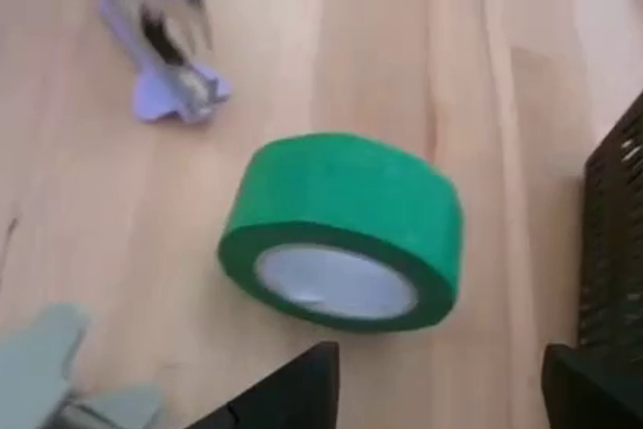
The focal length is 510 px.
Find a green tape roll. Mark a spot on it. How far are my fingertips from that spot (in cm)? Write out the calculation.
Where the fingertips would meet: pixel (448, 368), depth: about 10.9 cm
Green tape roll: pixel (341, 243), depth: about 11.6 cm
Forward = object depth - fingertip depth = 11.6 - 10.9 = 0.7 cm
Right of the fingertips: about -2.4 cm
Down from the fingertips: about -2.7 cm
Total distance = sqrt(forward^2 + right^2 + down^2) = sqrt(0.7^2 + (-2.4)^2 + (-2.7)^2) = 3.7 cm
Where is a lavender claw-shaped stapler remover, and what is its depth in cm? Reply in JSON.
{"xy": [180, 88], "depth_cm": 15.6}
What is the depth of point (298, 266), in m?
0.134
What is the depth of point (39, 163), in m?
0.139
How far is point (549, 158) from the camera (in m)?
0.231
